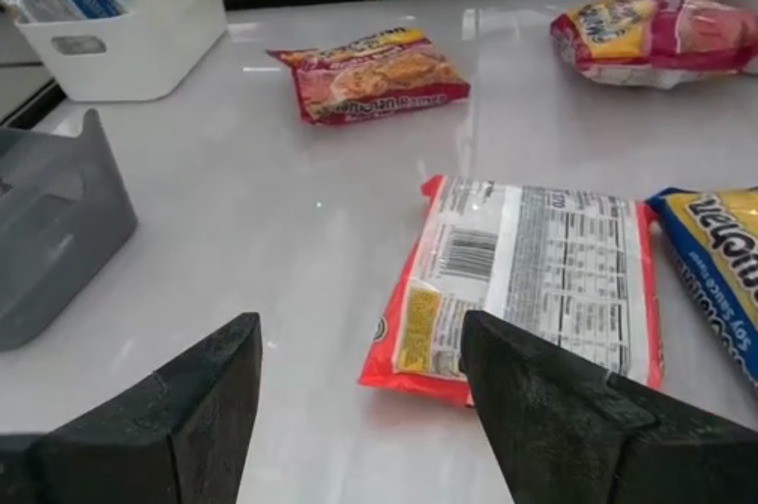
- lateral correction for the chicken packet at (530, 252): right
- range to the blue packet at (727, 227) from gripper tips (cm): 20.3
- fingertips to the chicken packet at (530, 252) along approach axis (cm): 11.6
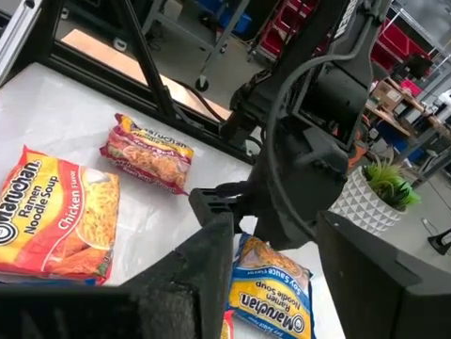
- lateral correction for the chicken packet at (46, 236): left
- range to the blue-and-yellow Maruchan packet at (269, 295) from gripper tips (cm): 25.5
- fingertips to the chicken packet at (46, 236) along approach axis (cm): 14.0
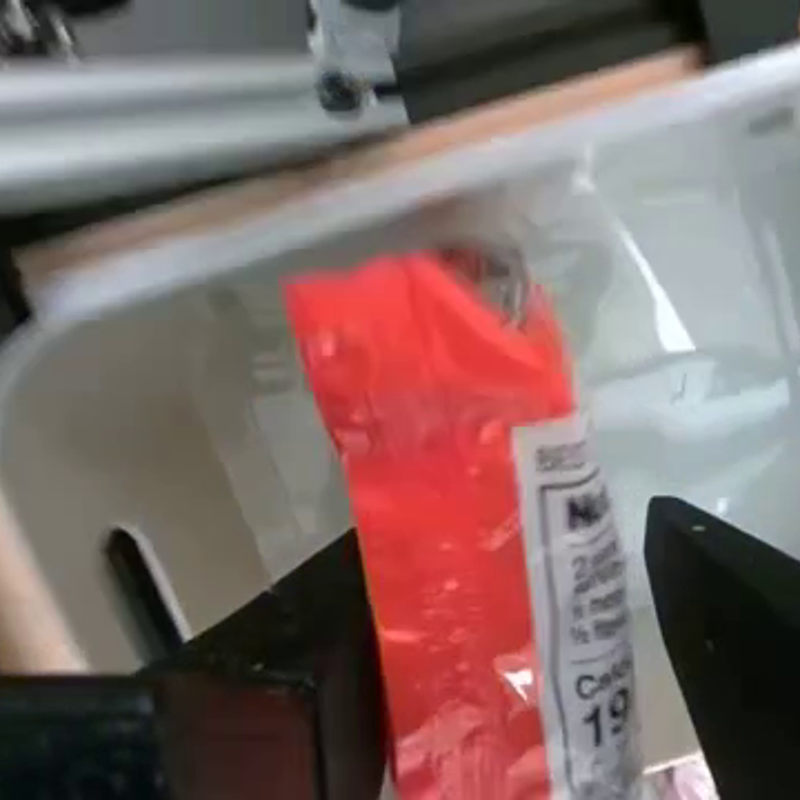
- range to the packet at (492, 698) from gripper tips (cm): 3.4
